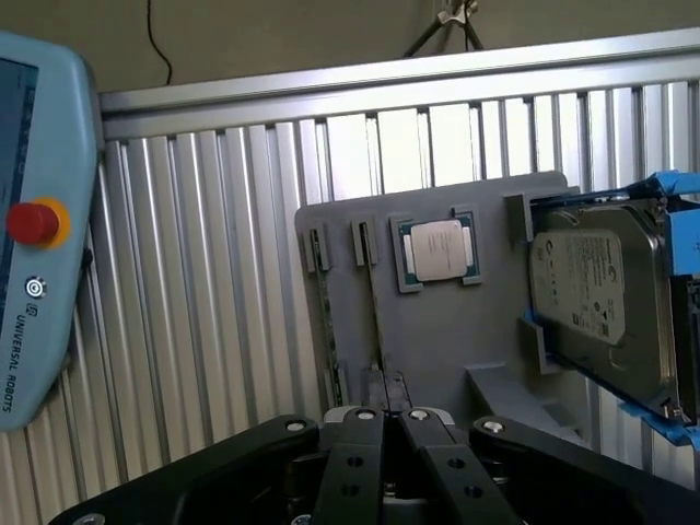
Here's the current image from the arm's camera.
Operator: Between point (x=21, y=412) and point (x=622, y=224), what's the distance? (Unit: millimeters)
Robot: ~422mm
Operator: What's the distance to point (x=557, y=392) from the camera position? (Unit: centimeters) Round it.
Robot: I'd say 34cm.
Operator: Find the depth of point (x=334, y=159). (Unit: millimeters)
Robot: That's 336mm.
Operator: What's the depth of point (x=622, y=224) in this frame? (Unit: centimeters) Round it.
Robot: Depth: 20cm.
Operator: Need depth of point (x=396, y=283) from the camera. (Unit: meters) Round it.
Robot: The camera is 0.33m from point (x=396, y=283).
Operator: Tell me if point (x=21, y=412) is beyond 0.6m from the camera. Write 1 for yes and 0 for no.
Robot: 0
